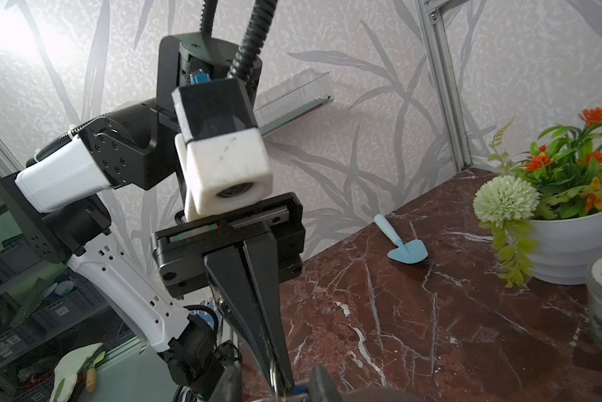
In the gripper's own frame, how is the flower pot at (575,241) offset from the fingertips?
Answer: right by 36.7 cm / down by 8.4 cm / forward by 21.9 cm
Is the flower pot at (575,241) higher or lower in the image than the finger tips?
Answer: higher
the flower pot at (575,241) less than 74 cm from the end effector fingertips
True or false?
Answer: true
